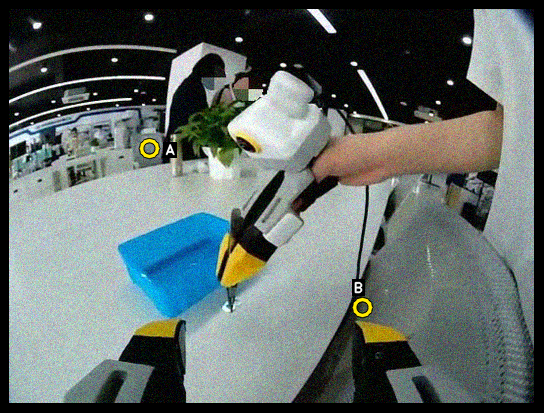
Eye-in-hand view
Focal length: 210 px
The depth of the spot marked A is 2.218m.
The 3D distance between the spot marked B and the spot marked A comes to 2.742m.
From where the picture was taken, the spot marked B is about 0.233m away.
